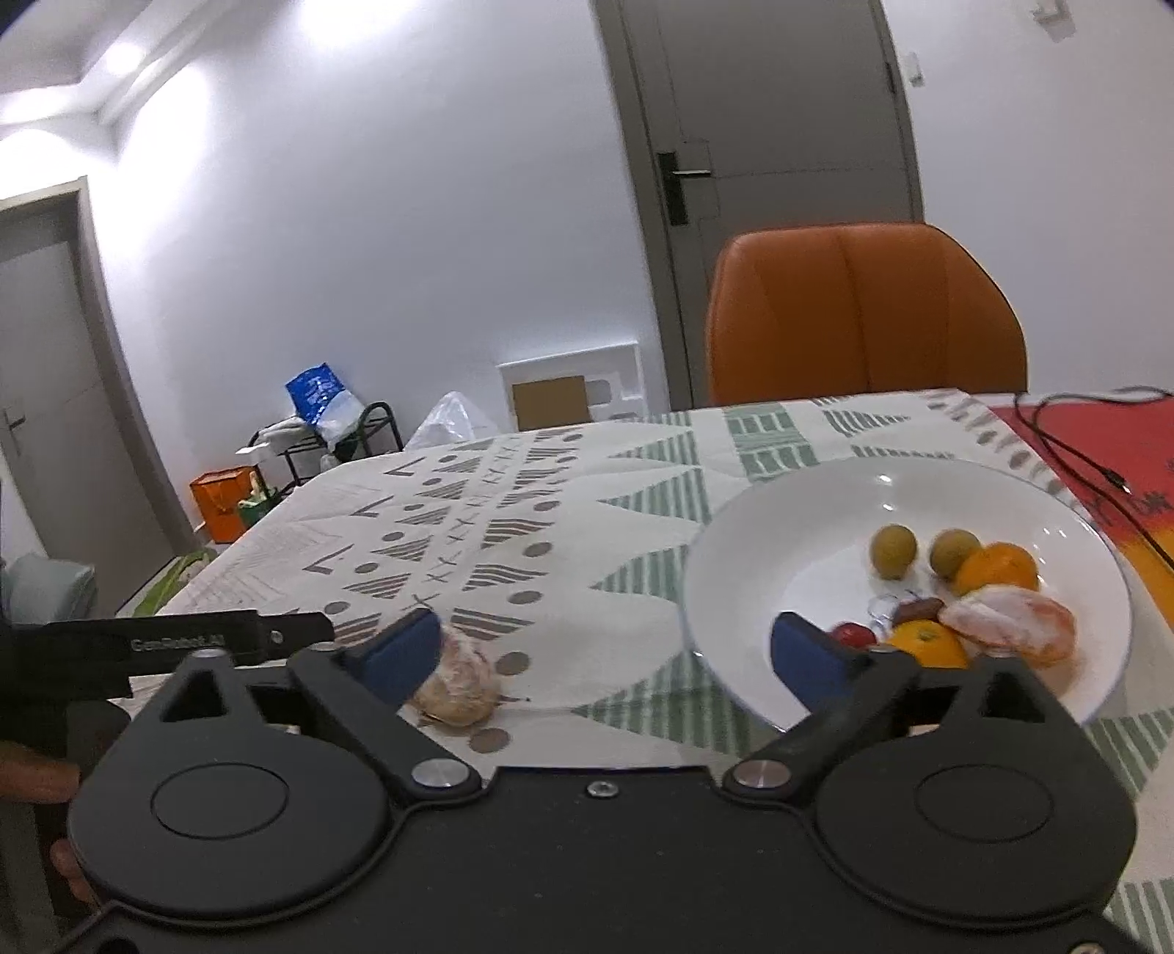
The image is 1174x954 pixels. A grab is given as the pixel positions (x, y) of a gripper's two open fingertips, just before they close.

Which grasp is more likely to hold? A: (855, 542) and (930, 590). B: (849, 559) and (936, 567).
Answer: A

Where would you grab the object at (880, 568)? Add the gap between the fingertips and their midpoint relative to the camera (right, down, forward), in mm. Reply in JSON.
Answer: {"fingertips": [[859, 540], [928, 589]], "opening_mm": 53, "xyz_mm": [142, 39, 242]}

